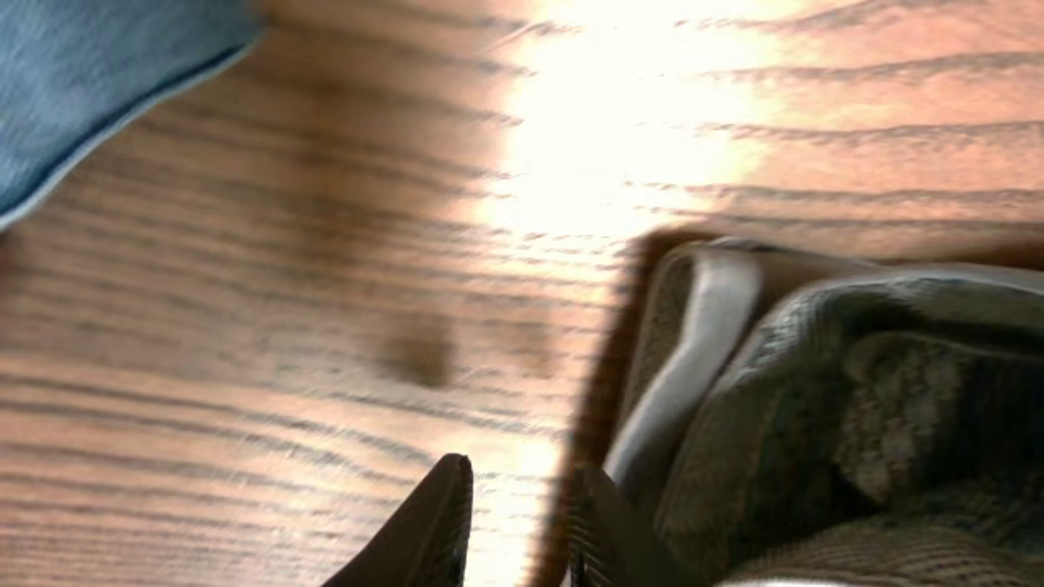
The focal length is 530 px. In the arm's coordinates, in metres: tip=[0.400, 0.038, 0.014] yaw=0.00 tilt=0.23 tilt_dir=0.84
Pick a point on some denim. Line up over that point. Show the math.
Denim: at (100, 56)
Where the gripper would land: (503, 421)
Offset right in the picture ≈ -0.061 m
Offset up in the picture ≈ 0.071 m
Picture right, in the arm's axes = (cos(yaw), sin(yaw)) = (cos(0.00), sin(0.00)) = (1.000, 0.000)
Picture up, in the arm's axes = (-sin(yaw), cos(yaw)) = (0.000, 1.000)
Move = offset right × picture right + offset up × picture up = -0.061 × (1.000, 0.000) + 0.071 × (0.000, 1.000) = (-0.061, 0.071) m
Goal = tip + move = (0.400, 0.038) + (-0.061, 0.071) = (0.339, 0.109) m
Distance to move = √((-0.061)² + 0.071²) = 0.094 m
Lined up before moving (within 0.02 m)? 0.094 ≥ 0.02, so no
